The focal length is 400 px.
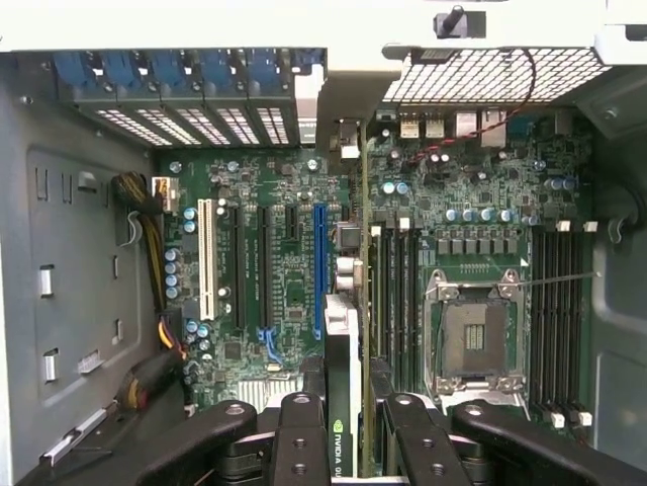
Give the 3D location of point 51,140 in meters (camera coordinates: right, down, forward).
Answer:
(-0.122, -0.049, 0.178)

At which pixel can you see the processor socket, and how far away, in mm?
(476, 340), 300 mm

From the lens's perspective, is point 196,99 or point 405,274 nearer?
point 196,99

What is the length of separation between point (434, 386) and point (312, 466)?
0.806 feet

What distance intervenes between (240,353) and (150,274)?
87 mm

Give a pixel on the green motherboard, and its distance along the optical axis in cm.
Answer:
(293, 274), 29.5 cm

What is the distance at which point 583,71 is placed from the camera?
206 mm

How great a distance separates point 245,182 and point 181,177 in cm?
4.7

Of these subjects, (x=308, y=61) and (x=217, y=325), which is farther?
(x=217, y=325)

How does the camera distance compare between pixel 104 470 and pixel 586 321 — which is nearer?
pixel 104 470

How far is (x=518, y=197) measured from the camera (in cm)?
29.7

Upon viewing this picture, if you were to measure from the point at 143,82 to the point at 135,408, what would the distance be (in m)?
0.17

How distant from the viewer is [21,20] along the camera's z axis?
14.0 centimetres

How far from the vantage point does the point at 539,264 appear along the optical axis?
295mm

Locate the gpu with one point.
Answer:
[349, 303]

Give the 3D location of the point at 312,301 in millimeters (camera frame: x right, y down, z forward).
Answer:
(-7, 39, 296)

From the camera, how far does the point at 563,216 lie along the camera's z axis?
297 millimetres

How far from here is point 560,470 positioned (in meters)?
0.08

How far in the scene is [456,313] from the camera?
0.30m

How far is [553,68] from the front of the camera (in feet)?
0.66
